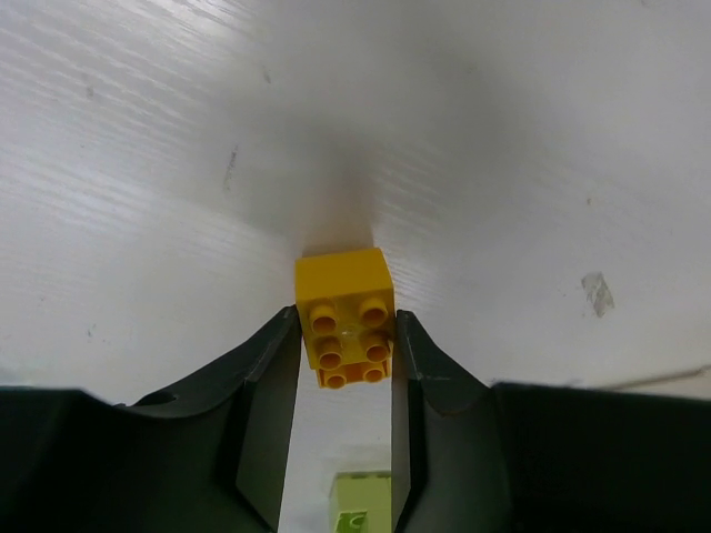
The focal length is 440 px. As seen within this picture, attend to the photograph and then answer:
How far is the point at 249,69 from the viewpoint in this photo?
0.432 ft

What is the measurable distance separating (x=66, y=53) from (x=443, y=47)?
111 millimetres

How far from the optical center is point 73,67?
124mm

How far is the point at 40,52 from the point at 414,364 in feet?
0.436

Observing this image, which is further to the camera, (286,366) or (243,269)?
(243,269)

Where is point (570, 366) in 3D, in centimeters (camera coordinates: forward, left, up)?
(23.2, -11.5, -5.2)

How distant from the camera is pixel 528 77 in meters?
0.145

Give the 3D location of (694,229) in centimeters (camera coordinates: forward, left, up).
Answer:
(19.2, -15.1, 1.8)

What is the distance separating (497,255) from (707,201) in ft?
0.306

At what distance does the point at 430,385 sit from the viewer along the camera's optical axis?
83 millimetres

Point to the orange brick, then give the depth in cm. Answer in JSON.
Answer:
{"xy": [342, 287], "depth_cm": 14.1}

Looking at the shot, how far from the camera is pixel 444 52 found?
137mm

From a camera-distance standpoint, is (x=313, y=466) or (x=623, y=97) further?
(x=313, y=466)

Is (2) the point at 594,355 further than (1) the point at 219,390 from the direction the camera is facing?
Yes

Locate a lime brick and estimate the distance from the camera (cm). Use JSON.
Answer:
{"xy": [361, 505], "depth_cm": 24.4}

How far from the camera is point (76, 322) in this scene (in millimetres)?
172

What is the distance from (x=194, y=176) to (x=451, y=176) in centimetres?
9.1

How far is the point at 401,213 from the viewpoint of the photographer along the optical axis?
16.6 cm

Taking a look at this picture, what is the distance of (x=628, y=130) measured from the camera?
0.527 ft
